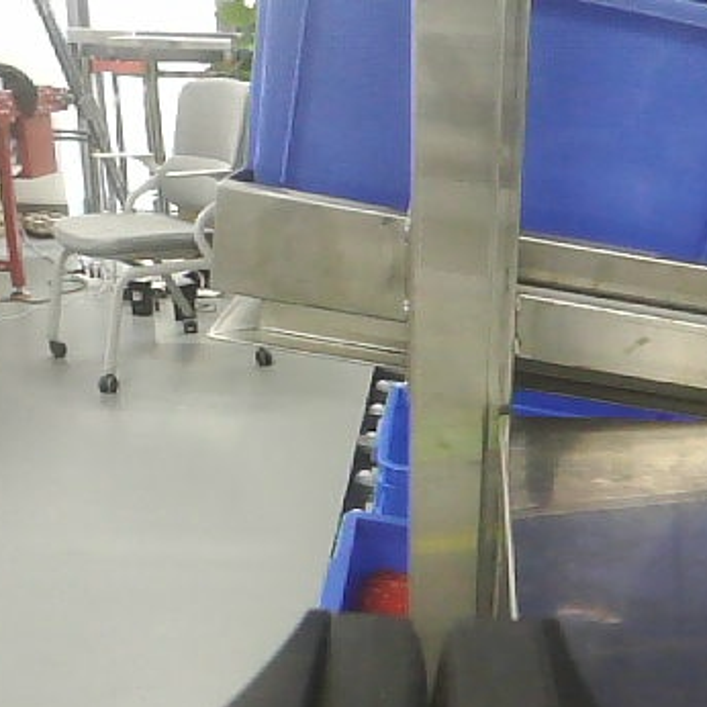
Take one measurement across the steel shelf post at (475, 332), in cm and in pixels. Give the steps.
Physical span ~ 6.3 cm
Opposite edges: (409, 331), (513, 333)
Span in pixels = sqrt((513 - 409)**2 + (333 - 331)**2) = 104 px
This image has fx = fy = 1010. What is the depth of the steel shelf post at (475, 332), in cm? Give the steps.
Depth = focal length * physical span / span in pixels = 1010 * 6.3 / 104 = 61.2 cm
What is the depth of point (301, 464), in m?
2.325
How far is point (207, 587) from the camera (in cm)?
180.5
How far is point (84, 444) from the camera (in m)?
2.432
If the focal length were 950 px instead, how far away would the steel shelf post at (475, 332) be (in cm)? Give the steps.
Depth = focal length * physical span / span in pixels = 950 * 6.3 / 104 = 57.5 cm
